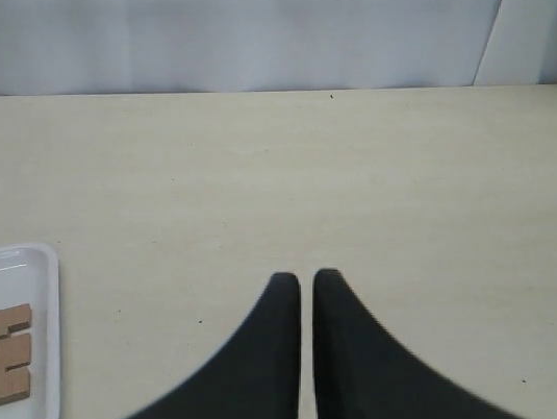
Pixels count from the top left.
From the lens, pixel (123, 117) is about 62.5 cm away.
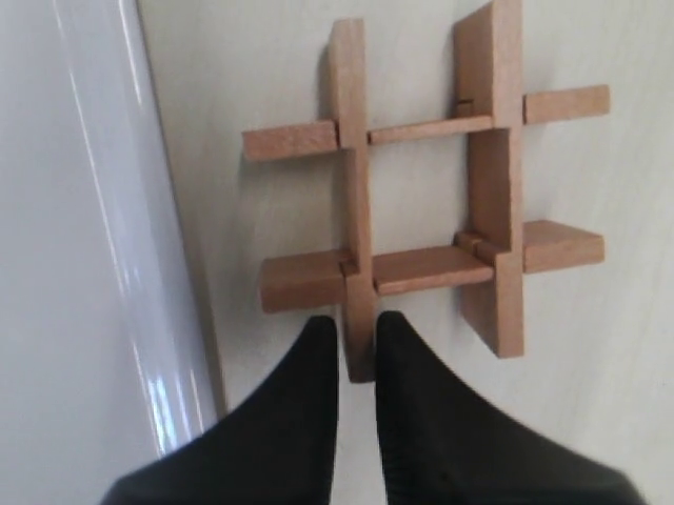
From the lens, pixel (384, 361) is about 9.7 cm away.
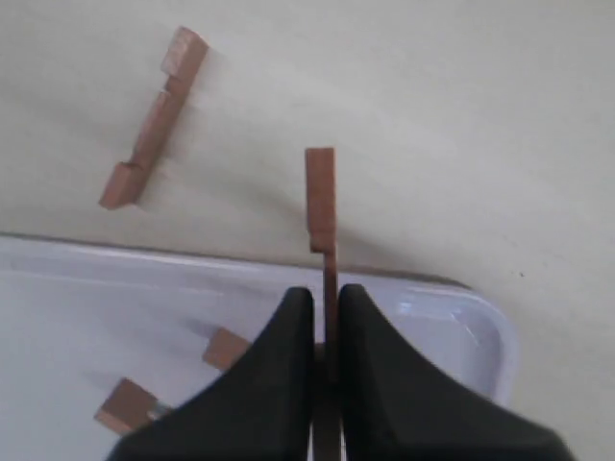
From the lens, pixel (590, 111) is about 20.5 cm away.
